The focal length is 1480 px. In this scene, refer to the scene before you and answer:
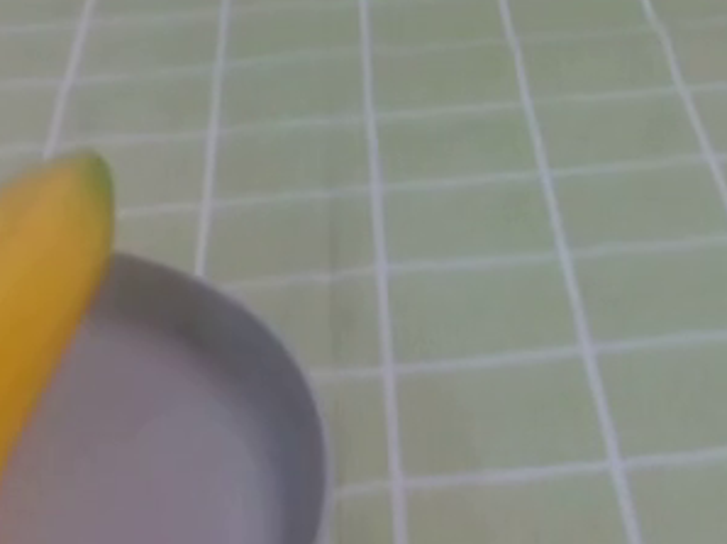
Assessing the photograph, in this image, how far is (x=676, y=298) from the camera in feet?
1.241

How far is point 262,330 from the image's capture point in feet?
1.157

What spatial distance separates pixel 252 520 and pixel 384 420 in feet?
0.138

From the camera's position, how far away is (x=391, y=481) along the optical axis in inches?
13.12

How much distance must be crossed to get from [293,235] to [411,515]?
114 mm

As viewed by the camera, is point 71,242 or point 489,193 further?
point 489,193

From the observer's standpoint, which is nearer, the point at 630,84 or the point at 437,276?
the point at 437,276

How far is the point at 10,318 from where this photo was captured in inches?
12.88

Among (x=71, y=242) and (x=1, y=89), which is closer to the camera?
(x=71, y=242)

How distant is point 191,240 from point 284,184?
0.036m

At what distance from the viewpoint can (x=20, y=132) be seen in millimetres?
470

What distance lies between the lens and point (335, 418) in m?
0.352

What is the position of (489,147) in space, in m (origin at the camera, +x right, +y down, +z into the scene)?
(0.038, -0.038, 0.445)

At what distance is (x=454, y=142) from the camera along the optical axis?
0.449 metres

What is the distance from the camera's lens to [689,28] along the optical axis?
498mm

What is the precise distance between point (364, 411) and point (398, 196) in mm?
92

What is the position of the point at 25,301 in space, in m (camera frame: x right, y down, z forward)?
(-0.073, 0.006, 0.332)
